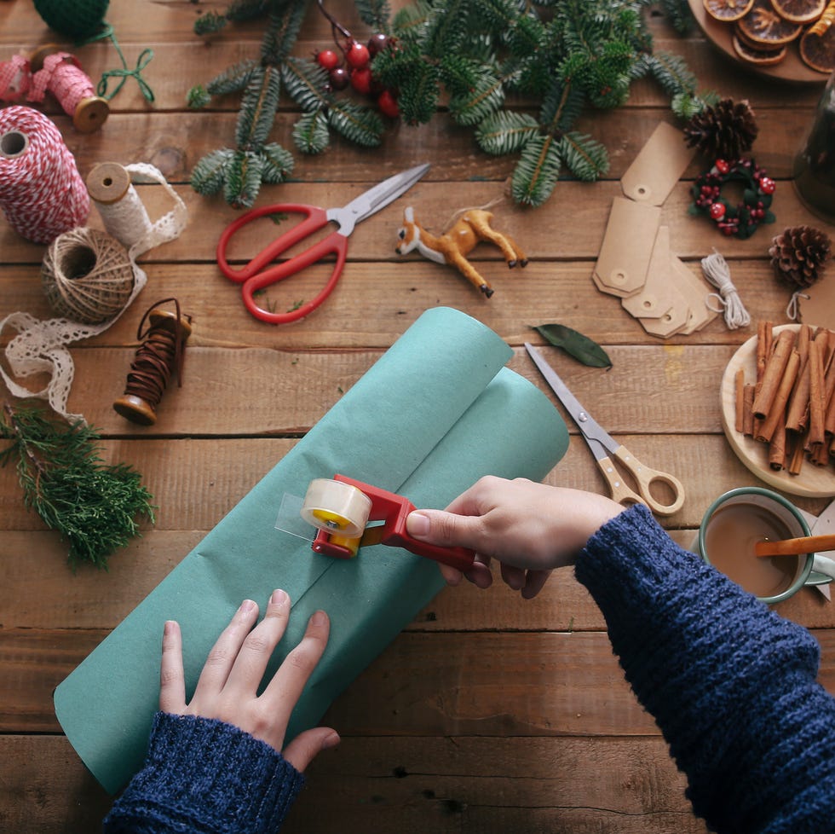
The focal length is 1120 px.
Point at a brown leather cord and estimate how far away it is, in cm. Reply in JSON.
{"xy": [155, 361], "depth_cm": 95.5}
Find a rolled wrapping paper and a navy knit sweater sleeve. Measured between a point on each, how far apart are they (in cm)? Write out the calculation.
Rolled wrapping paper: at (365, 593), depth ≈ 83.6 cm
Navy knit sweater sleeve: at (204, 782), depth ≈ 74.3 cm
Offset across the image ≈ 15.1 cm
Depth offset = 83.6 − 74.3 = 9.3 cm
Total distance = √(offset across the image² + depth offset²) = √(15.1² + 9.3²) = 17.7 cm
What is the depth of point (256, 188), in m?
1.019
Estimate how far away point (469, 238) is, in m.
1.004
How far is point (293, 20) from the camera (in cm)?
107.8
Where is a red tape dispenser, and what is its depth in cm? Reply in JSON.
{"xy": [355, 514], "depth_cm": 78.4}
